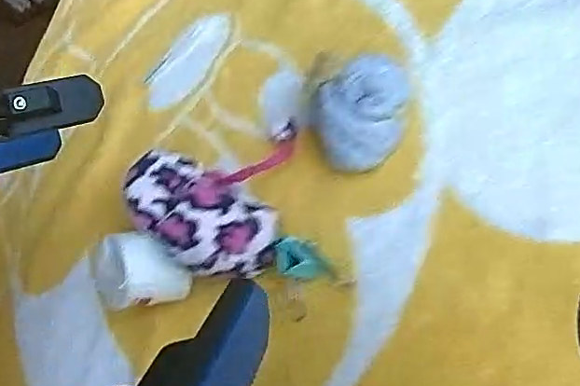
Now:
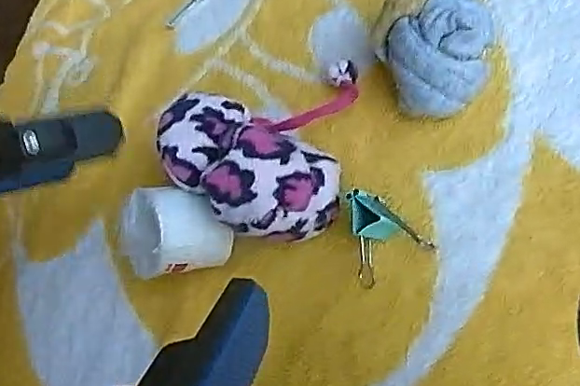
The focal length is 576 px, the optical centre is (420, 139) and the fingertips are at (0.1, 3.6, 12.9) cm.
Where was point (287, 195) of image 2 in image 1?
[226, 241]
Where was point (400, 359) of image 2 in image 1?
[323, 382]
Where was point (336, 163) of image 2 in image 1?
[274, 212]
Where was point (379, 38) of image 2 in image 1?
[308, 102]
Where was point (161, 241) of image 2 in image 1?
[127, 278]
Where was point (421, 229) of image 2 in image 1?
[342, 269]
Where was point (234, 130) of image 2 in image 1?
[185, 185]
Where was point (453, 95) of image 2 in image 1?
[370, 152]
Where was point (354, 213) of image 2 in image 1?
[282, 256]
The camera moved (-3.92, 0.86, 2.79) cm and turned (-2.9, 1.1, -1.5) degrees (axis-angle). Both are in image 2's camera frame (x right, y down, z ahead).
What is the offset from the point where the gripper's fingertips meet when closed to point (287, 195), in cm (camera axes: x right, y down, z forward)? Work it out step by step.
Same point in image 1: (226, 241)
Lens distortion: too large to triangulate
Depth ≈ 20.2 cm
Right of the camera = (x - centre x) * depth / focal length = (287 - 420) * 20.2 / 576 = -4.7 cm
Down from the camera = (y - centre y) * depth / focal length = (195 - 139) * 20.2 / 576 = 2.0 cm
From the fingertips = (right, down, depth) - fingertips = (-4.7, 2.0, 20.2) - (0.1, 3.6, 12.9) = (-4.8, -1.6, 7.3) cm
If I closed now, would that point be between the fingertips? no
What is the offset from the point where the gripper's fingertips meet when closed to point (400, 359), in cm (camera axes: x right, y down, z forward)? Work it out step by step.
Same point in image 1: (323, 382)
Lens distortion: too large to triangulate
Depth ≈ 20.0 cm
Right of the camera ≈ -0.7 cm
Down from the camera ≈ 8.1 cm
From the fingertips = (right, down, depth) - fingertips = (-0.7, 8.1, 20.0) - (0.1, 3.6, 12.9) = (-0.8, 4.5, 7.1) cm
If I closed now, would that point be between the fingertips? no
